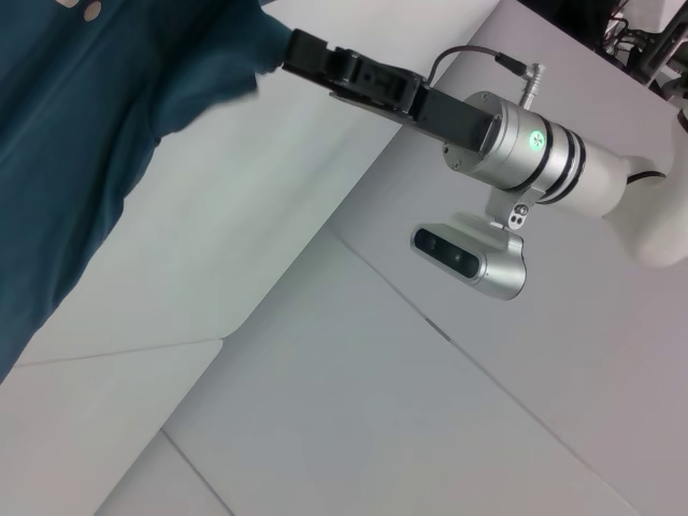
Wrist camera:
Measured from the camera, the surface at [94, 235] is 501 mm away.
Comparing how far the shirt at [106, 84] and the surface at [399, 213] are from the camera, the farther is the surface at [399, 213].
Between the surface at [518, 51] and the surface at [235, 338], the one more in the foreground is the surface at [518, 51].
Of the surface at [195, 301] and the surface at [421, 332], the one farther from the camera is the surface at [421, 332].
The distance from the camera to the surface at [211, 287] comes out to 753 mm.
